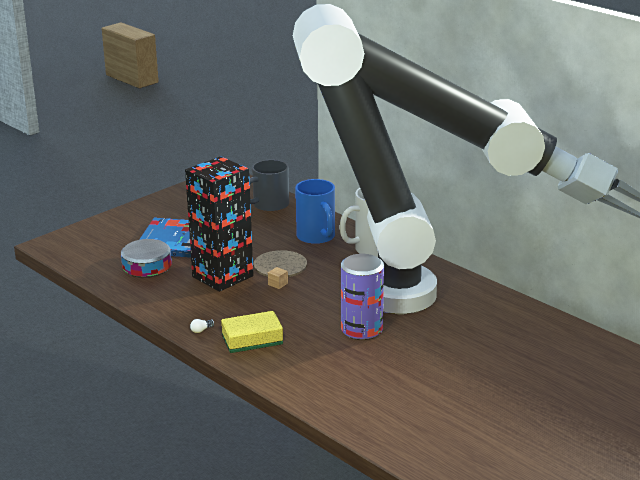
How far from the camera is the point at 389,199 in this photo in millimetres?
1906

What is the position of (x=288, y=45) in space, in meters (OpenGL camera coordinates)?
(-0.147, 0.908, -5.723)

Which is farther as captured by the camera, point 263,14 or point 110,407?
point 263,14

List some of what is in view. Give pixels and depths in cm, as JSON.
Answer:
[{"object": "block", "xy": [277, 278], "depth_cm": 204.9}]

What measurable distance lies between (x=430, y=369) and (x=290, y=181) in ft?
8.48

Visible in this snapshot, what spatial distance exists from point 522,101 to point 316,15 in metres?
0.59

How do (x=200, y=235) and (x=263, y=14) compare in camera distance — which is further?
(x=263, y=14)

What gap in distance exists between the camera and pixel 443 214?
8.197 feet

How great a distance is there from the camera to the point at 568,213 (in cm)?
226.1

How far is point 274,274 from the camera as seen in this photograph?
2.05 meters

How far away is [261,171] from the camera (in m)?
2.35

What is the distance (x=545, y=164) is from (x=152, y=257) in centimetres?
67.5

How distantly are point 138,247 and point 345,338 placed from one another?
43.1 centimetres

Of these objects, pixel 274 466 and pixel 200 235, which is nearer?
pixel 200 235

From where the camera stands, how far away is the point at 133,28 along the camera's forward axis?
5.26 metres

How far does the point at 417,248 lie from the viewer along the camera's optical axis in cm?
193.5

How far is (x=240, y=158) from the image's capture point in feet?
14.97

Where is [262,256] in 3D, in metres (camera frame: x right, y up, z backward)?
(-0.101, -0.029, -2.152)
